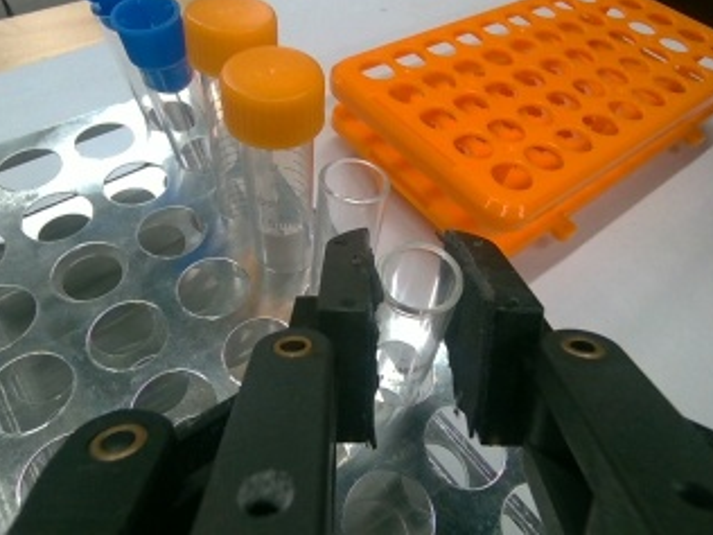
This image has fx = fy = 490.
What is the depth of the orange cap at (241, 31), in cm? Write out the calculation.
Physical size: about 2.0 cm
Opposite edges: (188, 38), (275, 27)
Size in pixels = sqrt((275 - 188)^2 + (38 - 27)^2) = 88 px
Depth = focal length * physical size / size in pixels = 490 * 2.0 / 88 = 11.1 cm
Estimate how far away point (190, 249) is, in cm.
13.6
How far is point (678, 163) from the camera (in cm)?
30.2
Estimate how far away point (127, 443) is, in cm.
6.0
